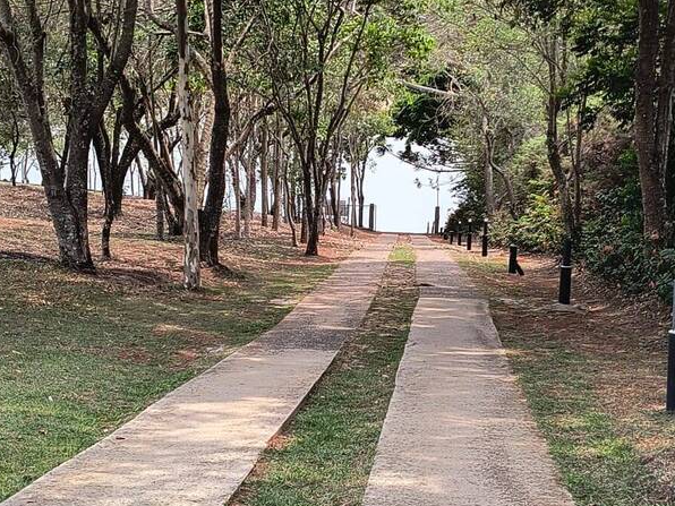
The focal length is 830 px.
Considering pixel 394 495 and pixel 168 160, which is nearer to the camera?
pixel 394 495

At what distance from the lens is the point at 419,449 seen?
496 centimetres

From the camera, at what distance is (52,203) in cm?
1273

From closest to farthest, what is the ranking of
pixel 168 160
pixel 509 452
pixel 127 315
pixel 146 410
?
1. pixel 509 452
2. pixel 146 410
3. pixel 127 315
4. pixel 168 160

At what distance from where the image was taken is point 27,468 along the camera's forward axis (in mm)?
4532

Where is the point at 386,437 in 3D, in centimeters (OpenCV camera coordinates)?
(31, 116, 524)

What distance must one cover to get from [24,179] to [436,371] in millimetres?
50396

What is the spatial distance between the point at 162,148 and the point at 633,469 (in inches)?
584

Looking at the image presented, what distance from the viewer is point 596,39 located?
48.0ft

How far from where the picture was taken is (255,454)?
483cm

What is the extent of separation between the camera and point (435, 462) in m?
4.72

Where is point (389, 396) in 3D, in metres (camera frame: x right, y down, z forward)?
(0.41, 1.15, 6.66)

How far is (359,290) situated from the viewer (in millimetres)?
15091

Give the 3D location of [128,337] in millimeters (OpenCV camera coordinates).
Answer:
(-2328, 946, 9245)

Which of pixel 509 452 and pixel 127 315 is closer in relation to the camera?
pixel 509 452

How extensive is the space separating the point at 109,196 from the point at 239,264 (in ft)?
13.6

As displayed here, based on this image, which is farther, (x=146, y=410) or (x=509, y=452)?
(x=146, y=410)

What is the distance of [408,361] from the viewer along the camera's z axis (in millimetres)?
8071

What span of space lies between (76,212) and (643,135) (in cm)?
851

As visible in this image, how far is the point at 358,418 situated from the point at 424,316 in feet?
18.9

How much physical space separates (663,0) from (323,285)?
7.69 meters

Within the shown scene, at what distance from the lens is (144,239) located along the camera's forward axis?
2108cm

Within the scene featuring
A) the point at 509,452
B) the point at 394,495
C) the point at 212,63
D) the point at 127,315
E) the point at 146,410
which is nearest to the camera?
the point at 394,495
